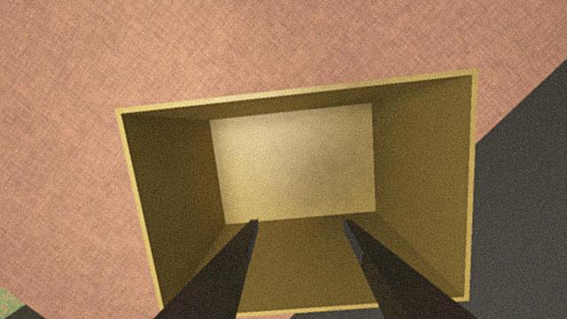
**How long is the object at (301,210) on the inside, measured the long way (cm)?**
27.2

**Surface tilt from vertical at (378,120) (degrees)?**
0

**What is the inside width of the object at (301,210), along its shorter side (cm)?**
18.8

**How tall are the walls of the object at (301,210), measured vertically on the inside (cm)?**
18.9

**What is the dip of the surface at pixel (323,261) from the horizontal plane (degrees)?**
90

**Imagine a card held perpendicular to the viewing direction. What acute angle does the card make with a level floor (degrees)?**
9

